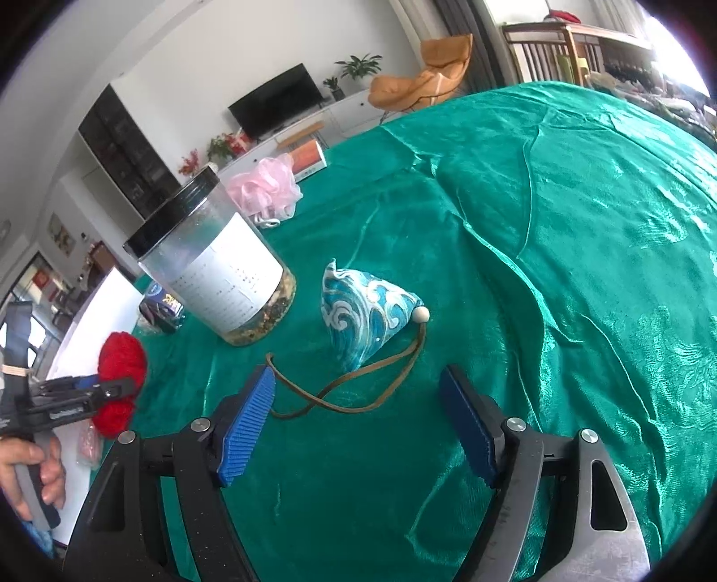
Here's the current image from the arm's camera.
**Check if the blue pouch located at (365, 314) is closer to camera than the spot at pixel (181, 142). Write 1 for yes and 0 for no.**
1

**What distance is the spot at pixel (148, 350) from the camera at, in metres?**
0.267 metres

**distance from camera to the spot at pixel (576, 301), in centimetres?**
9.7 centimetres

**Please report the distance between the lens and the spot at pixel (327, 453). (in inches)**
4.3 inches

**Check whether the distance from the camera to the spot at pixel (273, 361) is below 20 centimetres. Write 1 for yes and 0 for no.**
1

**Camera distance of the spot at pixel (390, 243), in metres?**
0.182 metres

